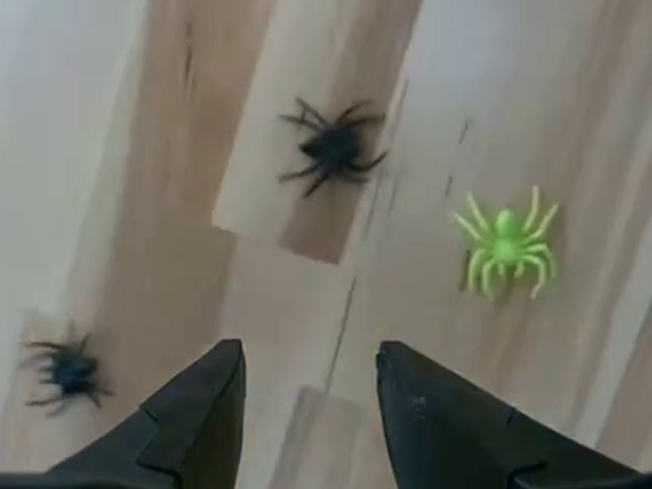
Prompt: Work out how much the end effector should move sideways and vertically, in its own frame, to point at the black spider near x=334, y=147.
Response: 1cm to the right / 4cm up.

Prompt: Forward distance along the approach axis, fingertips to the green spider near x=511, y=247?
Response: 5cm.

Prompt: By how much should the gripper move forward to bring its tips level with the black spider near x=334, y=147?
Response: 7cm.

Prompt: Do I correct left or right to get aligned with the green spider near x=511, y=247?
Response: Right.

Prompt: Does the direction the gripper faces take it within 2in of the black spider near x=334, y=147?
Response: Yes.

